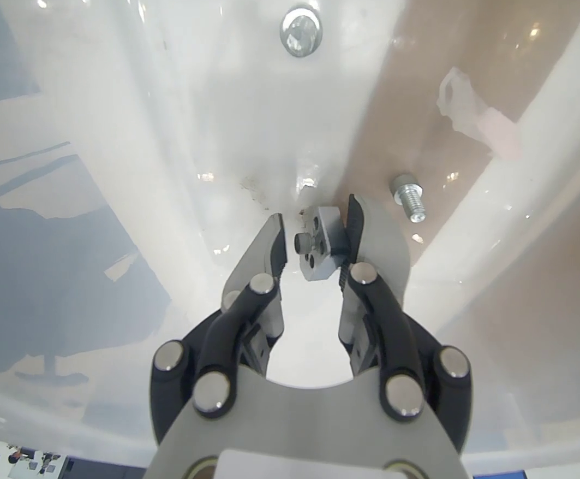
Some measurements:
est. distance the small metal block located at 318,255 to the spot at pixel 417,60 (mm): 82
the short bolt located at 408,196 depth from viewpoint (mm): 110
the small metal block located at 318,255 camera depth (mm): 117
the translucent scrap located at 474,113 camera range (mm): 92
sensor-to-spot at pixel 300,176 distance (mm): 118
